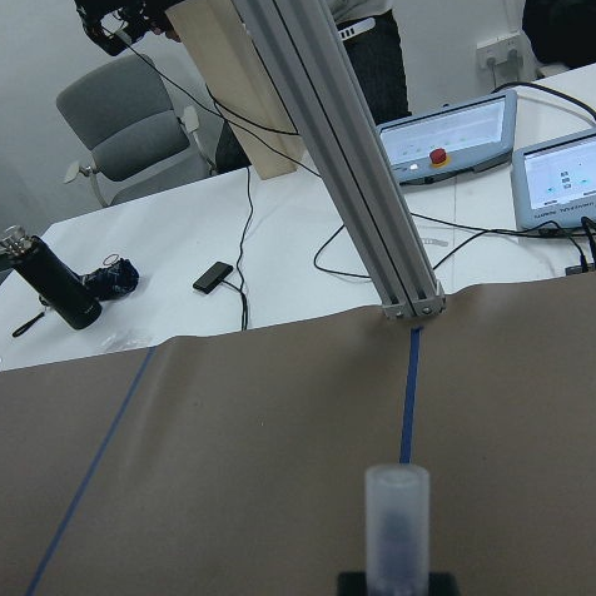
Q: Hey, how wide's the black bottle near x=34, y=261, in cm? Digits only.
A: 6.8
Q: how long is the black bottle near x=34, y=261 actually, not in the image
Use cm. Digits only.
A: 23.1
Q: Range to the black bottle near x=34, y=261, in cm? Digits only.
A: 106.3
